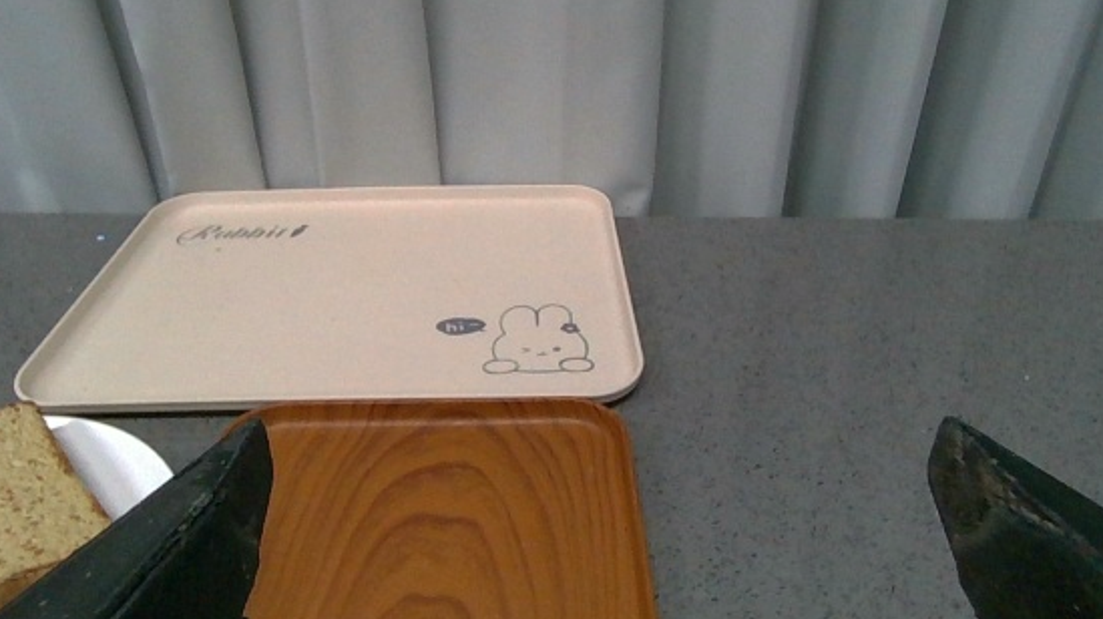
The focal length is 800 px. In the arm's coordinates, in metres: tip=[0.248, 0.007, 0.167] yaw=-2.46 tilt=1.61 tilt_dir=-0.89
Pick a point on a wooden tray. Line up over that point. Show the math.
Wooden tray: pixel (440, 573)
Going straight down, the gripper lands: below the image
Gap right in the image ≈ -0.053 m
Gap up in the image ≈ 0.177 m
Image right, in the arm's axes = (cos(yaw), sin(yaw)) = (cos(-2.46), sin(-2.46)) = (-0.777, -0.630)
Image up, in the arm's axes = (-sin(yaw), cos(yaw)) = (0.630, -0.777)
Move = gap right × image right + gap up × image up = -0.053 × (-0.777, -0.630) + 0.177 × (0.630, -0.777) = (0.153, -0.104) m
Goal = tip + move = (0.248, 0.007) + (0.153, -0.104) = (0.401, -0.097) m
Length of the move = √(0.153² + (-0.104)²) = 0.185 m
Lined up before moving (within 0.02 m)? 0.185 ≥ 0.02, so no
